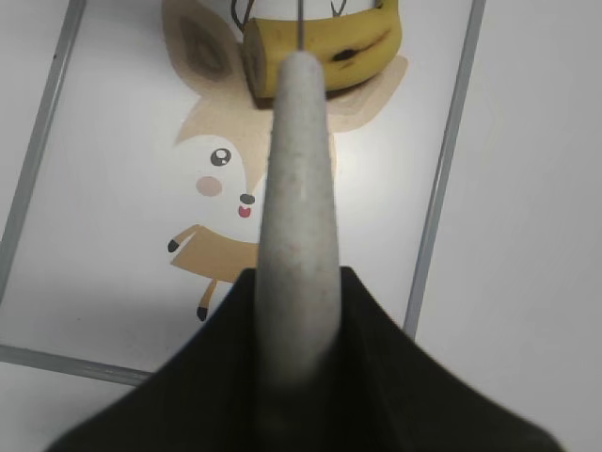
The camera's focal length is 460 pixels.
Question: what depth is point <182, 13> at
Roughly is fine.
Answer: ~0.26 m

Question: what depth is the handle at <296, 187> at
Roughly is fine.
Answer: ~0.10 m

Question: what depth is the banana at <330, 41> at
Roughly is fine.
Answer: ~0.23 m

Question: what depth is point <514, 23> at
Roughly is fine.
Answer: ~0.29 m

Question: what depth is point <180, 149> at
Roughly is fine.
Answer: ~0.25 m

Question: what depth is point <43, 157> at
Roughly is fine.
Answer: ~0.24 m

